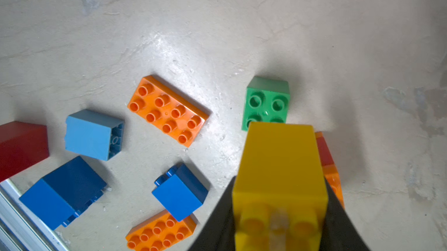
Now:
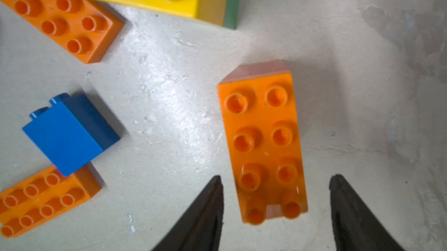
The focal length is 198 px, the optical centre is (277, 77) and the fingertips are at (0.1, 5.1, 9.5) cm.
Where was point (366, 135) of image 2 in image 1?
[390, 181]
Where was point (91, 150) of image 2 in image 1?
[193, 204]
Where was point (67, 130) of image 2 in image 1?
[179, 192]
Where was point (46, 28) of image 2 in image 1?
[165, 129]
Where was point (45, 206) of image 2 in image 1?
[166, 240]
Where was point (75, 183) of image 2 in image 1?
[183, 224]
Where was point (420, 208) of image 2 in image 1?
[439, 234]
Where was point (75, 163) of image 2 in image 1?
[184, 213]
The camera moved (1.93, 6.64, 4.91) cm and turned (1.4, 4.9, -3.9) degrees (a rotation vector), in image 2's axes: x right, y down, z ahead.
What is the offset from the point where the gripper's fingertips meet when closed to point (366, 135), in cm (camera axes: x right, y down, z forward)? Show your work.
Same point in image 1: (390, 181)
Lens distortion: small, but non-square pixels can throw off triangulation
Depth by eye: about 15.4 cm
Right of the camera: about 6.9 cm
Down from the camera: about 4.2 cm
From the fingertips = (right, down, depth) - fingertips = (6.9, 4.2, 15.4) - (0.1, 5.1, 9.5) = (6.8, -0.9, 5.9) cm
Between the fingers? no
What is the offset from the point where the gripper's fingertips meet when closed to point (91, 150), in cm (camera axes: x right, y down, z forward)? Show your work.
Same point in image 1: (193, 204)
Lens distortion: small
With the camera's turn undone = (193, 204) rotated by (-1.4, -4.9, 3.9) degrees = (161, 210)
Shift in x = 161 - 91 = 70 px
Pixels from centre = 161 - 277 = -116 px
Depth = (focal length * move right - pixels from centre * move ahead) / shift = (198 * 1.93 - (-116) * 4.91) / 70 = (382.14 - (-569.56)) / 70 = 951.7 / 70 = 13.6 cm
Right of the camera: about -12.8 cm
Down from the camera: about 4.7 cm
From the fingertips = (right, down, depth) - fingertips = (-12.8, 4.7, 13.6) - (0.1, 5.1, 9.5) = (-12.9, -0.4, 4.1) cm
Between the fingers? no
